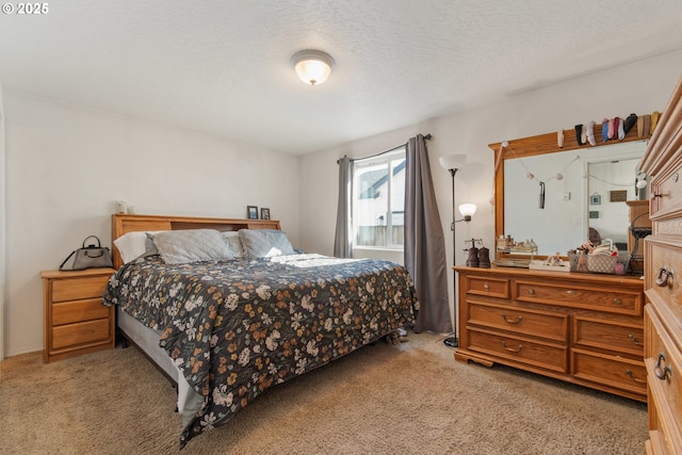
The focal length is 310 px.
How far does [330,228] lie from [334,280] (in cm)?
226

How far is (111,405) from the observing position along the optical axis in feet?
6.11

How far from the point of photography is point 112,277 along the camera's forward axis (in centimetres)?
272

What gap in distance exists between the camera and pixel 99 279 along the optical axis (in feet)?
8.89

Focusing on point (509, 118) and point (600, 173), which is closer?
point (600, 173)

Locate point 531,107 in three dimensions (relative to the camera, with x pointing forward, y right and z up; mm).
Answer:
(2711, 1670, 1057)

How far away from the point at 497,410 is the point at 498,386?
30 centimetres

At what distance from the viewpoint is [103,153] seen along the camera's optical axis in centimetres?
311

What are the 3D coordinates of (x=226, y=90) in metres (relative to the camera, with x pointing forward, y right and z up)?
(2.65, -0.98, 1.18)

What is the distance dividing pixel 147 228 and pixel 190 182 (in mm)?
750

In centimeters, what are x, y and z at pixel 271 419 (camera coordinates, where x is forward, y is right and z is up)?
(172, -39, -107)

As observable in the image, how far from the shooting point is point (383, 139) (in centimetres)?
387

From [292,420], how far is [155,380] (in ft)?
3.68

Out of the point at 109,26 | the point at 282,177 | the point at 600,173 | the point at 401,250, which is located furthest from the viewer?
the point at 282,177

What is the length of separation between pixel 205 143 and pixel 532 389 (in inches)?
159

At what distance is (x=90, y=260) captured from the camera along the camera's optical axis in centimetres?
283

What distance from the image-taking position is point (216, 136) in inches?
155

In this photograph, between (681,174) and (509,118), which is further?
(509,118)

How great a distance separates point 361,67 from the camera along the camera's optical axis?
229cm

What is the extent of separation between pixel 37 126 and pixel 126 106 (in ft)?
2.40

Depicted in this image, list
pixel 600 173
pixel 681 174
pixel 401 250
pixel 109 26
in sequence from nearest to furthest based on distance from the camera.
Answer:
pixel 681 174 < pixel 109 26 < pixel 600 173 < pixel 401 250

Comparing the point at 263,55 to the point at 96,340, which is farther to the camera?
the point at 96,340

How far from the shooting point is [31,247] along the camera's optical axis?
8.98 ft
